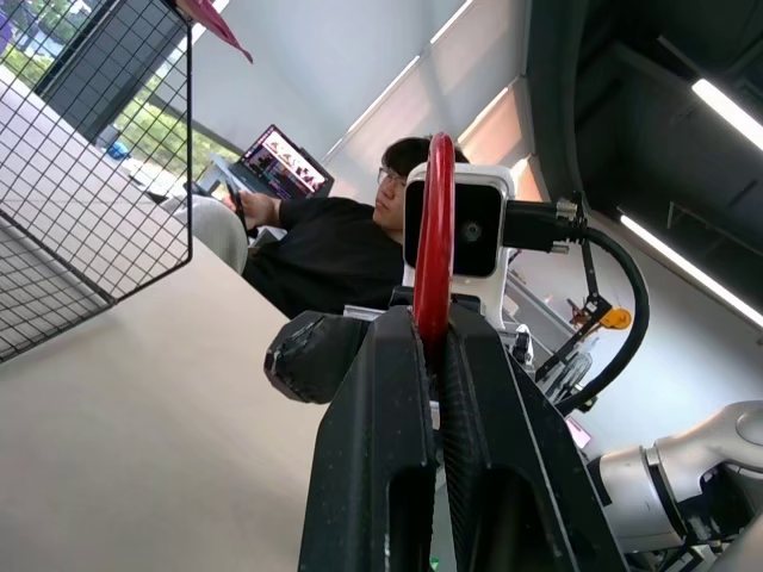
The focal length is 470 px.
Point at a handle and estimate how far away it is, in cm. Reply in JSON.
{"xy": [435, 238], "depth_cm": 8.6}
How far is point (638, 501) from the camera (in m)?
0.296
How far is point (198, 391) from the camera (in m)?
0.358
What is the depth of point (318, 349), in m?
0.136
